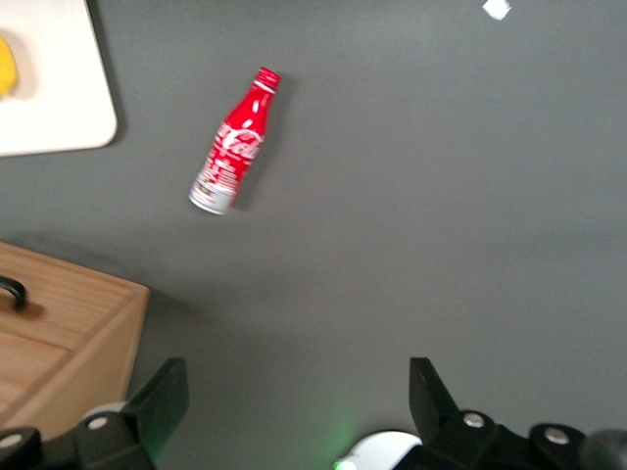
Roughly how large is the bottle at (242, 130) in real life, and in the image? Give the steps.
True span ≈ 18.6 cm
Endpoints: (203, 209), (272, 71)
Span in pixels = √((272 - 203)² + (209 - 71)²) = 154 px
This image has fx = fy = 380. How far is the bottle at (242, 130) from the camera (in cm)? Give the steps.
Depth = focal length × true span / span in pixels = 380 × 18.6 / 154 = 45.9 cm
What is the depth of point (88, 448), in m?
0.085
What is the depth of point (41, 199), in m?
0.517
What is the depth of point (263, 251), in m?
0.546
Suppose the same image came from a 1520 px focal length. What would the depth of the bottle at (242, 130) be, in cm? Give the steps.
Depth = focal length × true span / span in pixels = 1520 × 18.6 / 154 = 183.6 cm
